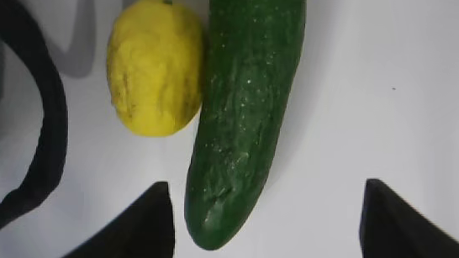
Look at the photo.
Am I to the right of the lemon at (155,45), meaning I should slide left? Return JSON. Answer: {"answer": true}
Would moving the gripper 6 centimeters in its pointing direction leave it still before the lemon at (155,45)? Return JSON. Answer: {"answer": true}
